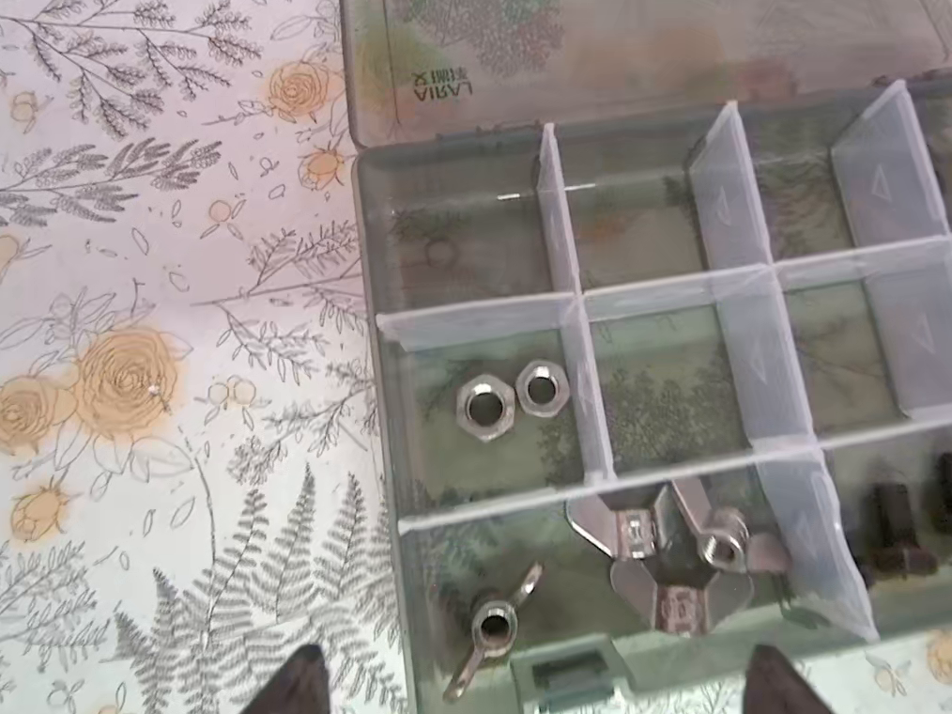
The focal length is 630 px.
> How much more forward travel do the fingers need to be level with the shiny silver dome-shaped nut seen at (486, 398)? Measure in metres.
0.165m from the fingertips.
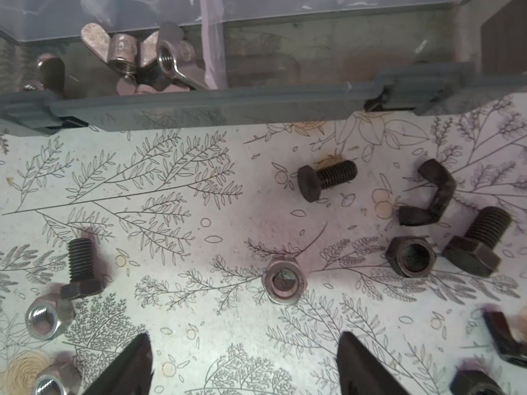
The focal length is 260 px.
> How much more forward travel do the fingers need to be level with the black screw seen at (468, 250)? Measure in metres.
0.046m from the fingertips.
